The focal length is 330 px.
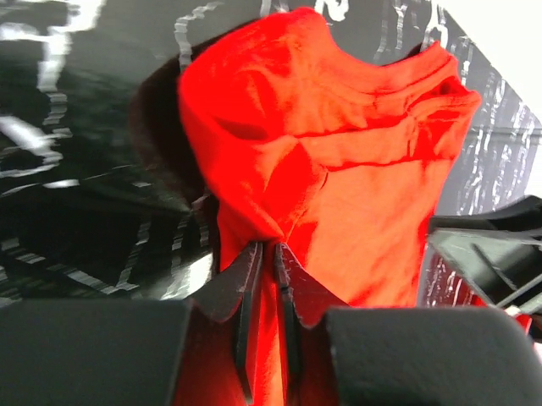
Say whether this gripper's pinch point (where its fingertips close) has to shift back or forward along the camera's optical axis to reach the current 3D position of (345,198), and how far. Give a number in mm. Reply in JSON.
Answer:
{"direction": "forward", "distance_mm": 52}

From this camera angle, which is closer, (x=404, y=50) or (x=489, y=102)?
(x=404, y=50)

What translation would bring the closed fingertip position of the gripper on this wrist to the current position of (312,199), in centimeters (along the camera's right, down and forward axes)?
(2.3, -2.3, 2.6)

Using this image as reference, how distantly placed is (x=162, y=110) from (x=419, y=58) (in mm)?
201

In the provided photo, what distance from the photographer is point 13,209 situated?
0.10 metres

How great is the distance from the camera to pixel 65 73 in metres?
0.10

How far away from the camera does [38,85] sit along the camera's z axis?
0.310 ft

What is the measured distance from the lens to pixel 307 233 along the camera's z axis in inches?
7.21

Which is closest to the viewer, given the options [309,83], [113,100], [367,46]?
[113,100]

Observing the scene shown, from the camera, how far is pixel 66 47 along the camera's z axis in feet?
0.32

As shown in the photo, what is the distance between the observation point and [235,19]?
0.13 meters

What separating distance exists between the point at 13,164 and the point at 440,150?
279 mm

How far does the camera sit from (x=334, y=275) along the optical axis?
21.2cm

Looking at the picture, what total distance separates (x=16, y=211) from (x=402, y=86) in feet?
0.74

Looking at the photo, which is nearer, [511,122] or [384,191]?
[384,191]

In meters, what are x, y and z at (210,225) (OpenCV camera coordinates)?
(-0.028, 0.009, 0.148)

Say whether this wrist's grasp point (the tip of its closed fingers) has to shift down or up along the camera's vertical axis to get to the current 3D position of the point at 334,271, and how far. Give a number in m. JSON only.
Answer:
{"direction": "down", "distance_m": 0.022}

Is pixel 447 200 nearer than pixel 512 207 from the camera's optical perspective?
No

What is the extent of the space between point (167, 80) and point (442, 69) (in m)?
0.22

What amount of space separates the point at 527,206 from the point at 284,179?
0.27 metres

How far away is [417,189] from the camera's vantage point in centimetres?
25.9

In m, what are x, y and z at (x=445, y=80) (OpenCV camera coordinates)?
(0.140, -0.101, 0.263)

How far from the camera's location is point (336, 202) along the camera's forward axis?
19.6 cm

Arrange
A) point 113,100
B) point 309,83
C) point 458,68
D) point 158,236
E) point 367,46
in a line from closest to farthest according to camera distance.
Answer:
point 113,100
point 158,236
point 309,83
point 367,46
point 458,68

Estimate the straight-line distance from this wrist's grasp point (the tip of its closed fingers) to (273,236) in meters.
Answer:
0.01

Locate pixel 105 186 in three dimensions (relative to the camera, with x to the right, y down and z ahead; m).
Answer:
(-0.058, -0.007, 0.114)

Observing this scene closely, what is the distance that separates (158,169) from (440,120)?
0.766 ft
